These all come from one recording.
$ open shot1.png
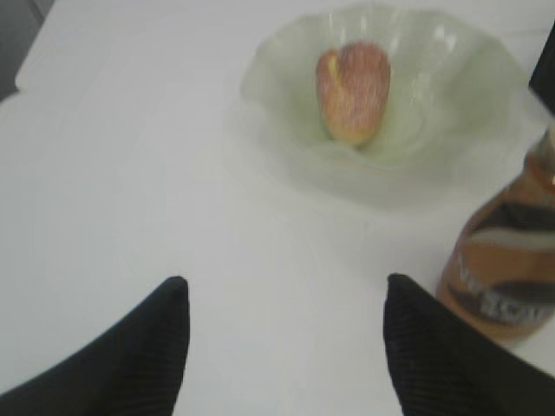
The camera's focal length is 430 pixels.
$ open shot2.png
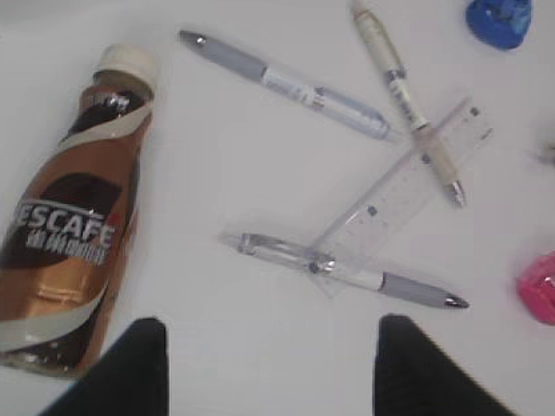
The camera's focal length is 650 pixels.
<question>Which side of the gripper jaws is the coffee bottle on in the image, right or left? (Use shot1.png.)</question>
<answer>Right</answer>
